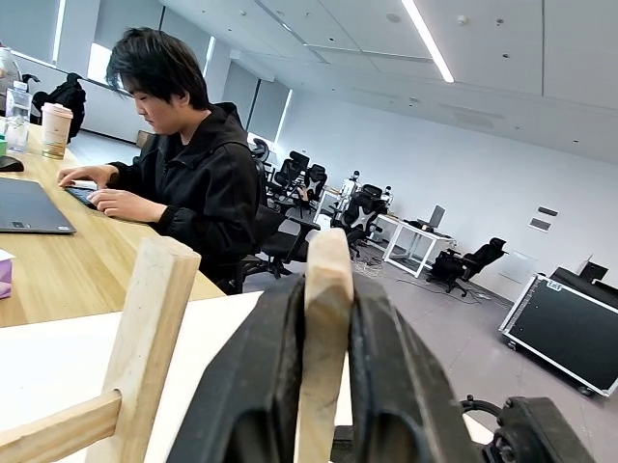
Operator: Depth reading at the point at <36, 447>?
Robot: approx. 136 mm
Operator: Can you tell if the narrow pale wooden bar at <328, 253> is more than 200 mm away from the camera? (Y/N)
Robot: N
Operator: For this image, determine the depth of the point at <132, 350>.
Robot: approx. 173 mm
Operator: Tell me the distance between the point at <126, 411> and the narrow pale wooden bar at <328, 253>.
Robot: approx. 172 mm
